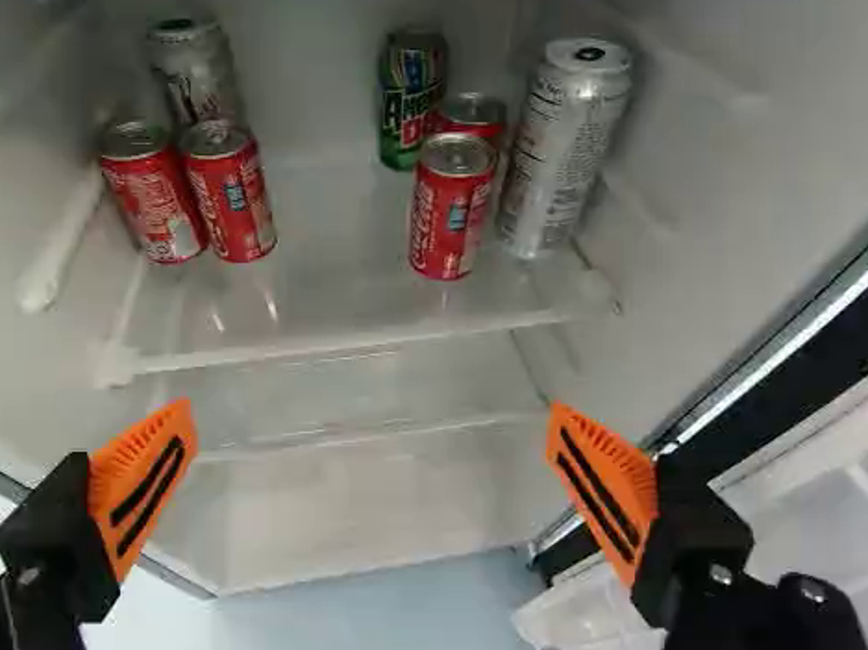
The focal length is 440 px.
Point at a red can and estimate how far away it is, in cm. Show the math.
Pixel: (219, 150)
Opposite edges: (212, 121), (247, 259)
Apparent size = √((247 - 212)² + (259 - 121)²) = 142 px
Actual size ≈ 10.9 cm
Distance = focal length × actual size / apparent size = 440 × 10.9 / 142 = 33.8 cm
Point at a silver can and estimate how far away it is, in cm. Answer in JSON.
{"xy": [582, 86], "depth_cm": 27.5}
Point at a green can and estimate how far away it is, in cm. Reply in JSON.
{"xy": [413, 60], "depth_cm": 38.7}
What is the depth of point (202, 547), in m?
0.487
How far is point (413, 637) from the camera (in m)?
0.522
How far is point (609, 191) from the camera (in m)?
0.337
